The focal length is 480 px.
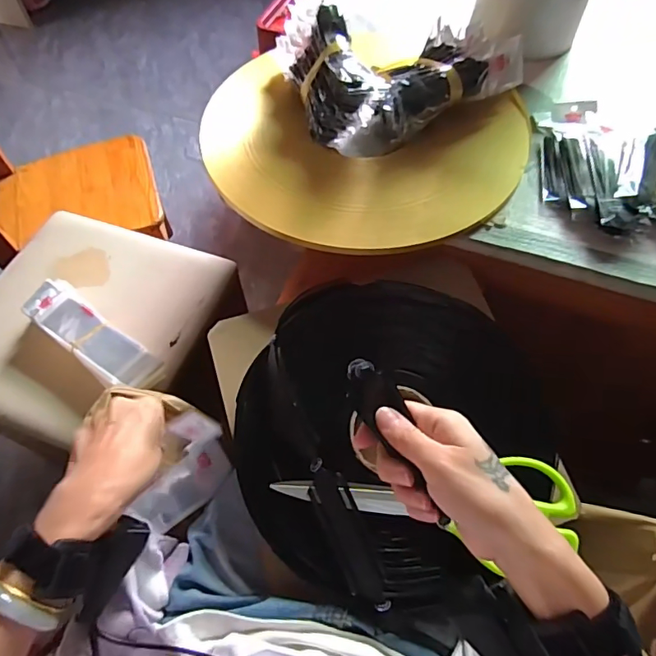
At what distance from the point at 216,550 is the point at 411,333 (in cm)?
26.7

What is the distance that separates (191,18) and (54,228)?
140.1cm

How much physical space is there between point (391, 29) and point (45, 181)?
2.360 feet

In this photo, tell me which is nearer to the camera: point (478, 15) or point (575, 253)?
point (575, 253)

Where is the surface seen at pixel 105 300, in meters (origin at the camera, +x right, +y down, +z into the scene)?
(-0.318, -0.039, 0.687)

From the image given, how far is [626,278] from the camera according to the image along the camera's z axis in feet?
1.53

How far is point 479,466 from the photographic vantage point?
0.911 feet

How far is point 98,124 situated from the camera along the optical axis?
5.094 ft

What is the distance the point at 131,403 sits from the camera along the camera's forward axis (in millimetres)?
394

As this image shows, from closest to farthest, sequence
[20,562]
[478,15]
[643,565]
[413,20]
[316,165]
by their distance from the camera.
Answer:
1. [20,562]
2. [643,565]
3. [316,165]
4. [478,15]
5. [413,20]

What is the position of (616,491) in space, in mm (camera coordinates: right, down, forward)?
(427, 242, 712)

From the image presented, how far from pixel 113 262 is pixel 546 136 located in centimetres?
61.8

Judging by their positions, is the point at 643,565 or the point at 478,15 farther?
the point at 478,15

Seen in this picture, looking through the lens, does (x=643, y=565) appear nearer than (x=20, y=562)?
No

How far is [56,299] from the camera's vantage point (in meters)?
0.64

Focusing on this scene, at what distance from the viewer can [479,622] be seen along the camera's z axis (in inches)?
11.53

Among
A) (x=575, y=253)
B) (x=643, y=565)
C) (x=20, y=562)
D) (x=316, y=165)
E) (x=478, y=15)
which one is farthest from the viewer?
(x=478, y=15)

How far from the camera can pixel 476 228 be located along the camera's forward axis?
50.8 centimetres

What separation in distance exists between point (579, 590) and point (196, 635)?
29.3 cm

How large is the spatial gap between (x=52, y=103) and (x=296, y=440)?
1.60m

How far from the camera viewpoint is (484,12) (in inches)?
26.06

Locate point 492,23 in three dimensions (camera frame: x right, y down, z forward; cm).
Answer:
(22.7, -42.0, 66.3)

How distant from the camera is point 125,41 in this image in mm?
1753
